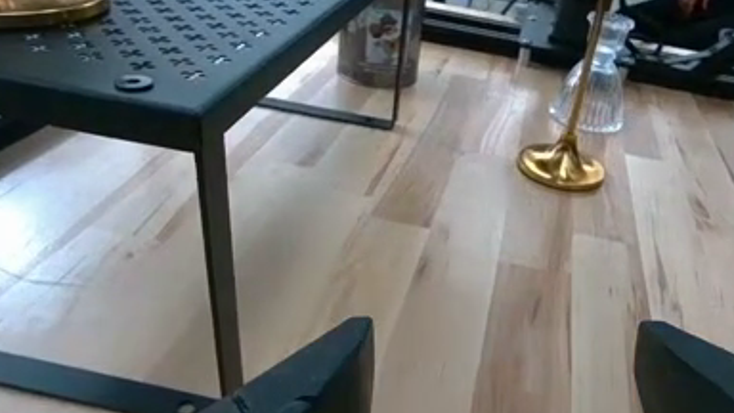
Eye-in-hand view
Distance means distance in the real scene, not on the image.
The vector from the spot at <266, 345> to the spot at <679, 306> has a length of 23 centimeters.
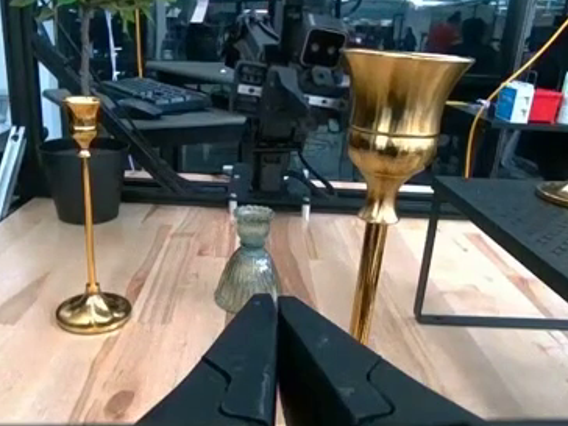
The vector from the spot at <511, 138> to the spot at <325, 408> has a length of 271 centimeters.
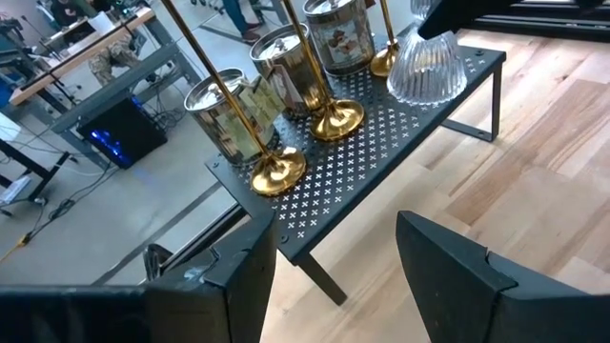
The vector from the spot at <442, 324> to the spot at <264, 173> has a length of 28 centimeters.
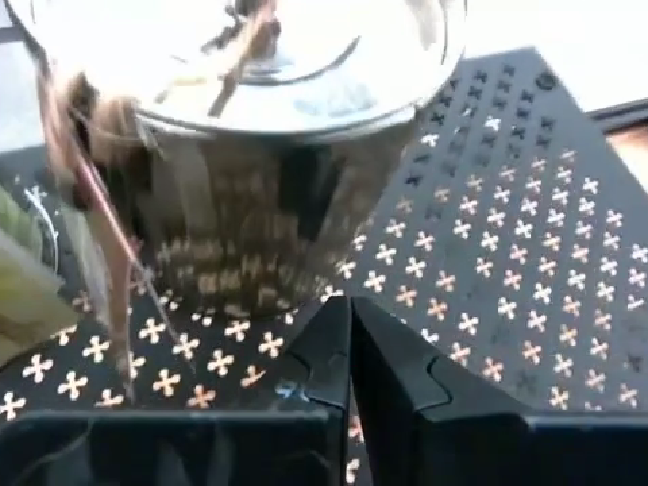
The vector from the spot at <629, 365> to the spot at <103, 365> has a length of 17 centimeters.
